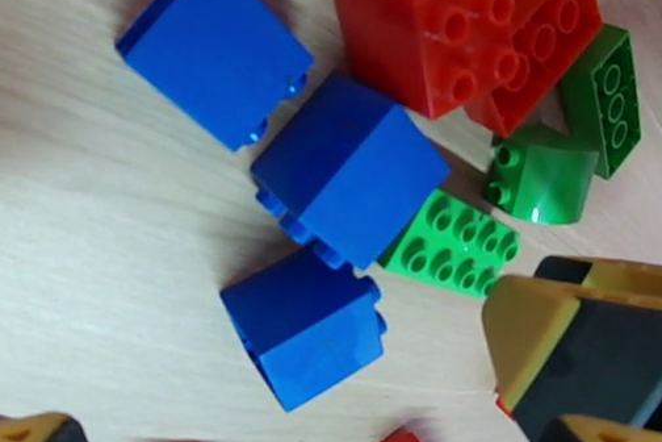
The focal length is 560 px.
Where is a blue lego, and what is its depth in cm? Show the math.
Position in the image: (350, 169)
Endpoints: (292, 238), (402, 110)
Apparent span = sqrt((402 - 292)^2 + (238 - 110)^2) = 169 px
Actual span ≈ 4.3 cm
Distance = focal length * actual span / apparent span = 560 * 4.3 / 169 = 14.2 cm
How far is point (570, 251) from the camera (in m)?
0.28
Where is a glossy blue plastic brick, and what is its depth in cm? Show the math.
Position in the image: (208, 41)
Endpoints: (176, 103), (263, 6)
Apparent span = sqrt((263 - 176)^2 + (103 - 6)^2) = 130 px
Actual span ≈ 3.1 cm
Distance = focal length * actual span / apparent span = 560 * 3.1 / 130 = 13.4 cm
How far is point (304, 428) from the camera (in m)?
0.23
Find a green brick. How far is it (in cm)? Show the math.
Position in the image: (452, 247)
Endpoints: (434, 284), (474, 208)
Apparent span = sqrt((474 - 434)^2 + (284 - 208)^2) = 86 px
Actual span ≈ 3.0 cm
Distance = focal length * actual span / apparent span = 560 * 3.0 / 86 = 19.5 cm
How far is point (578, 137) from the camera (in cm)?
22.4
